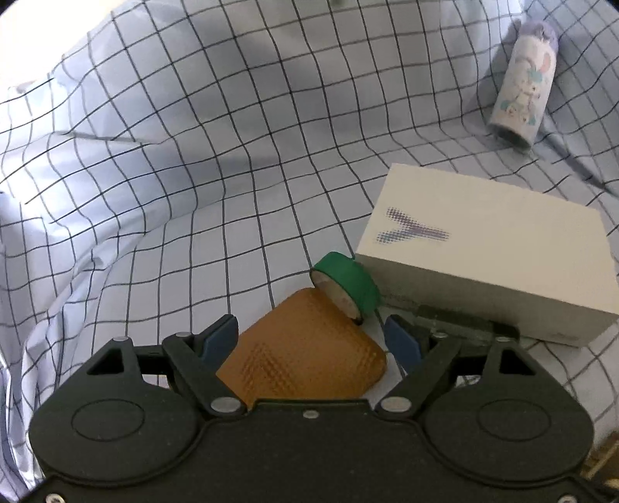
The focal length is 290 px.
[INFO] further back: the surface at <318, 252> or the surface at <186, 354>: surface at <318, 252>
[INFO] farther item, the surface at <465, 180> vs the surface at <165, 96>: surface at <165, 96>
[INFO] straight-line distance the surface at <186, 354> to the surface at <165, 96> (mm): 256
[INFO] the surface at <344, 271> camera range (mm): 160
[INFO] measured depth of the surface at <391, 30> (mm): 237
